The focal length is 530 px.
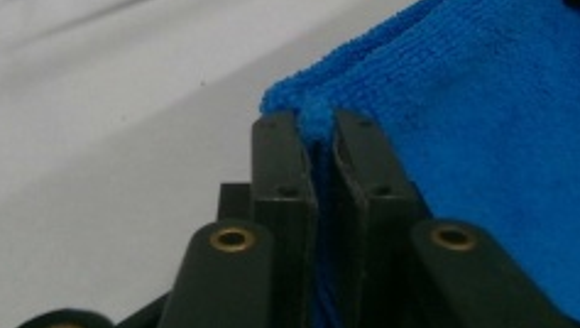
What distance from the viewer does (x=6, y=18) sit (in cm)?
17.1

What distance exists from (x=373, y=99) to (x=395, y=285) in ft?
0.164

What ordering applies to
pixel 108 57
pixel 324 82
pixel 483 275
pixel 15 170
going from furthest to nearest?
pixel 108 57 → pixel 15 170 → pixel 324 82 → pixel 483 275

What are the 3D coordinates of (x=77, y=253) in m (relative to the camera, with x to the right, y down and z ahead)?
(-0.057, 0.024, 0.141)

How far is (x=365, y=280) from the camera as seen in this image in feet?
0.226

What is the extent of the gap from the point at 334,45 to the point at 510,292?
0.538 feet

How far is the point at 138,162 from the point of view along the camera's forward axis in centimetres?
15.8

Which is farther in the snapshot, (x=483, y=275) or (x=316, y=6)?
(x=316, y=6)

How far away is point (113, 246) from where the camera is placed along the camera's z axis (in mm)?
144

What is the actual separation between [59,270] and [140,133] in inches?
1.88

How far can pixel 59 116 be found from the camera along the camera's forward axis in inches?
6.25

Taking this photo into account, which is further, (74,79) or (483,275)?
(74,79)

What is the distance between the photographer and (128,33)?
0.182m

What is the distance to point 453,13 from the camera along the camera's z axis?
0.125 m

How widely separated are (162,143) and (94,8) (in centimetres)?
6.1

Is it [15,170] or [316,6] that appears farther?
[316,6]

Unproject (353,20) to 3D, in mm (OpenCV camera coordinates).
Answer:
(26, -59, 217)

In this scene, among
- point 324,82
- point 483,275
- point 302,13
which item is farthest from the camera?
point 302,13

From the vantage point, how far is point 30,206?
14.3 cm

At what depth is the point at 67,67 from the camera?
0.552 feet

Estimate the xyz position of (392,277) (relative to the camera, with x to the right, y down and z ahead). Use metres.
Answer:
(0.013, 0.014, 0.069)

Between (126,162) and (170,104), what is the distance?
1.03 inches

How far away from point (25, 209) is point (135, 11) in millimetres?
84
